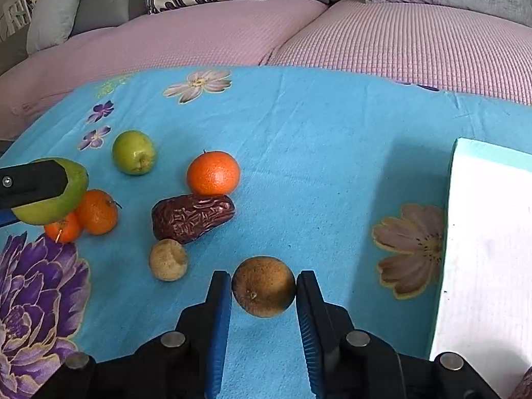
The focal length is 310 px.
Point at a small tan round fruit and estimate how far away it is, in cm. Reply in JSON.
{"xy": [168, 258], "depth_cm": 17.4}
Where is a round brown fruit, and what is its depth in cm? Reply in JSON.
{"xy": [263, 293], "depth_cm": 11.3}
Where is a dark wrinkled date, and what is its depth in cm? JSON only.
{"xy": [193, 217], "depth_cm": 19.3}
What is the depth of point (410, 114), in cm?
25.1
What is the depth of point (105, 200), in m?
0.217
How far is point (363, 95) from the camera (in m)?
0.281
